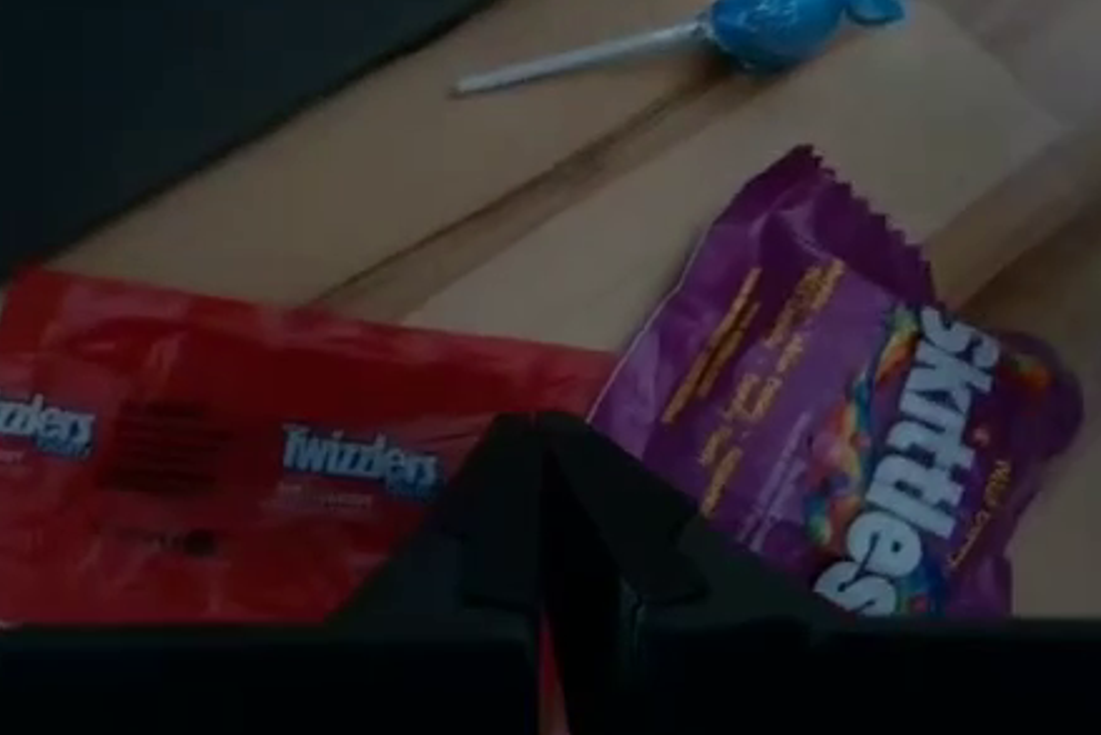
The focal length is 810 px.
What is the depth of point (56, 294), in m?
0.14
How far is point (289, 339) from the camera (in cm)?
14.2
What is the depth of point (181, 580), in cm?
12.9
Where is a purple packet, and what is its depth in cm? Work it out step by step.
Location: (846, 445)
Edges: (682, 271), (1010, 539)
Size in the image = √((1010 - 682)² + (539 - 271)²) = 424 px
Physical size ≈ 7.2 cm
Distance = focal length · physical size / size in the image = 810 · 7.2 / 424 = 13.8 cm
